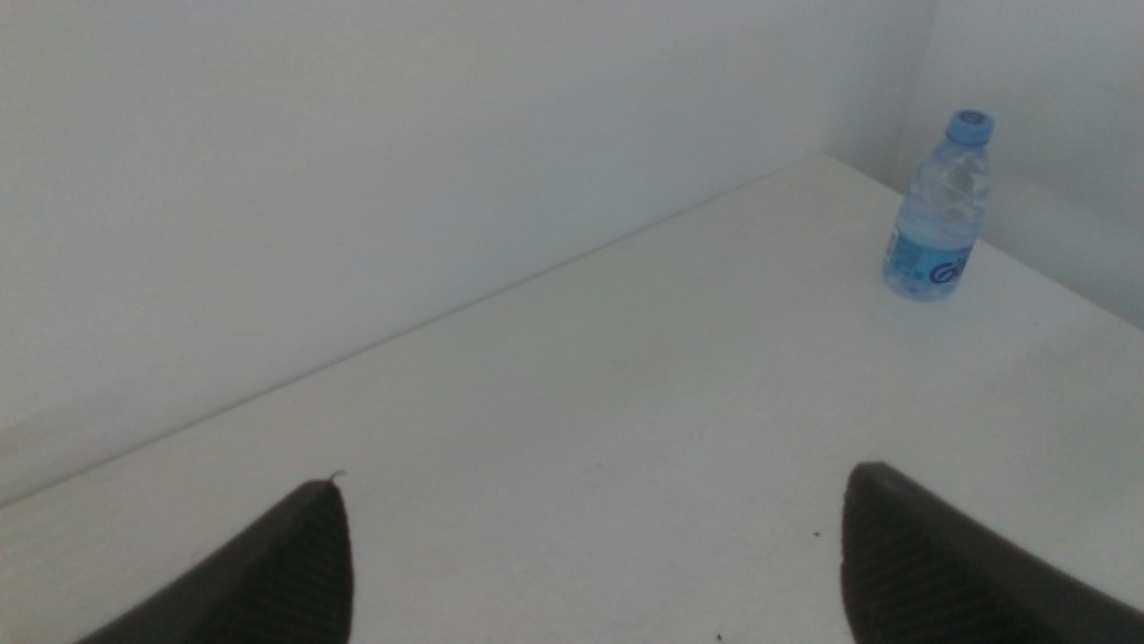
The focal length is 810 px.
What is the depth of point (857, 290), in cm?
71.0
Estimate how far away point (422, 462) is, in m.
0.59
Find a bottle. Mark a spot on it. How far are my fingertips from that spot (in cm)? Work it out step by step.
Where the fingertips would meet: at (606, 520), depth ≈ 11.9 cm
Bottle: at (939, 222), depth ≈ 65.4 cm
Forward = object depth - fingertip depth = 65.4 - 11.9 = 53.5 cm
Right of the fingertips ≈ 28.5 cm
Down from the fingertips ≈ -11.2 cm
Distance = √(forward² + right² + down²) = √(53.5² + 28.5² + (-11.2)²) = 61.6 cm
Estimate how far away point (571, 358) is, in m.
0.66
